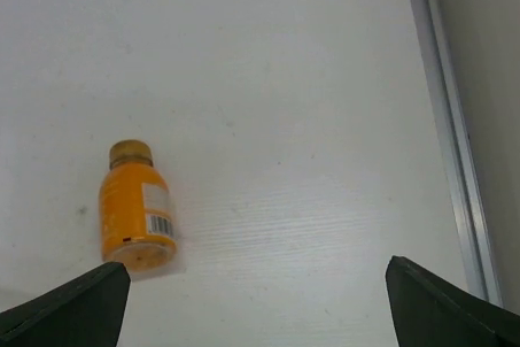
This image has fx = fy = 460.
Ignoring sideways offset, the orange bottle is ahead of the fingertips along the gripper's pointing direction by 14.1 cm.
The side of the gripper that the orange bottle is on is the left.
